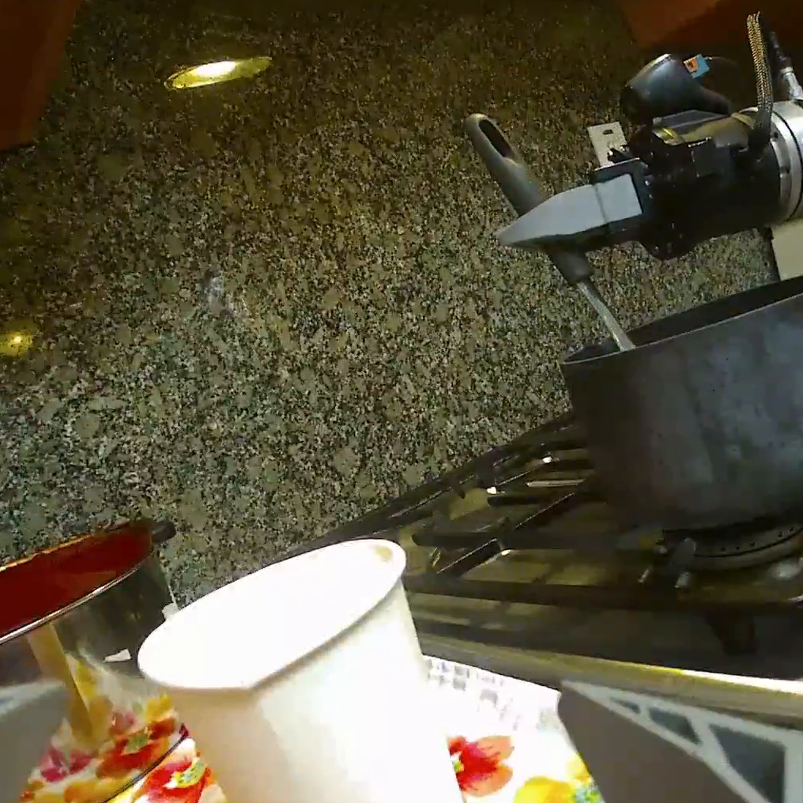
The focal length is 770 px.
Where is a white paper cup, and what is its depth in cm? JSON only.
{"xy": [292, 671], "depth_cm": 18.2}
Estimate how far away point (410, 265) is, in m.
0.845
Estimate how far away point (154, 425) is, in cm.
70.0
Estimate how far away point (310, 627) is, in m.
0.247
